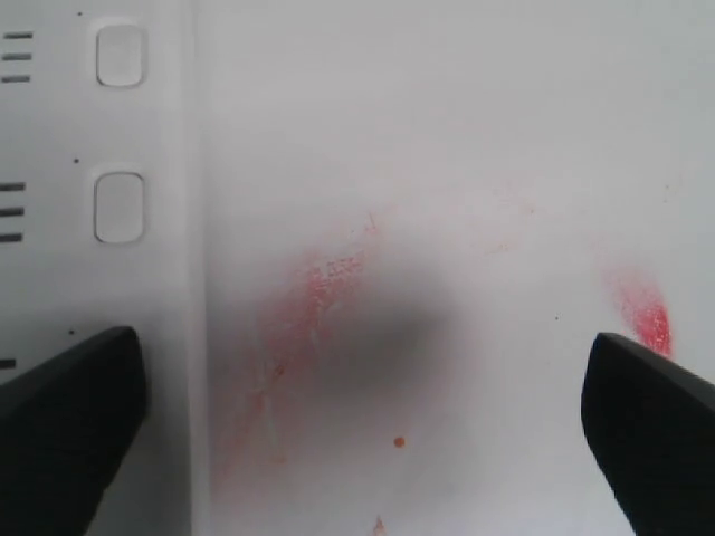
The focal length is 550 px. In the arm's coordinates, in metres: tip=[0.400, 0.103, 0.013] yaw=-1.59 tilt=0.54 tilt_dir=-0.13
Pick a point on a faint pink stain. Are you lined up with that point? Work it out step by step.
Faint pink stain: at (637, 295)
Going straight down, the gripper lands at: (350, 387)
Error right in the picture ≈ 0.089 m
Error up in the picture ≈ 0.029 m
Picture right, in the arm's axes = (cos(yaw), sin(yaw)) = (cos(-1.59), sin(-1.59)) = (-0.019, -1.000)
Picture up, in the arm's axes = (-sin(yaw), cos(yaw)) = (1.000, -0.019)
Move = error right · picture right + error up · picture up = 0.089 · (-0.019, -1.000) + 0.029 · (1.000, -0.019) = (0.027, -0.090) m
Goal = tip + move = (0.400, 0.103) + (0.027, -0.090) = (0.427, 0.013) m
Length of the move = √(0.027² + (-0.090)²) = 0.094 m
Lined up (within 0.02 m)? 0.094 ≥ 0.02, so no
